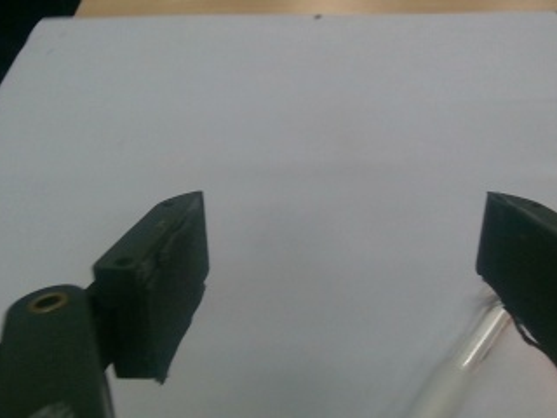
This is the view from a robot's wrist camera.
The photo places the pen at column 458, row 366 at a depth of 5.5 inches.
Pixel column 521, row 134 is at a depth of 8.3 inches.
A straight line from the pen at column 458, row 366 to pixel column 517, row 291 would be 2.8 inches long.
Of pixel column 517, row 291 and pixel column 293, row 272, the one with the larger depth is pixel column 293, row 272.
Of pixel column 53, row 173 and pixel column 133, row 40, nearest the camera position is pixel column 53, row 173.
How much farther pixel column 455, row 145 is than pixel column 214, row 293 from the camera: 2.0 inches.
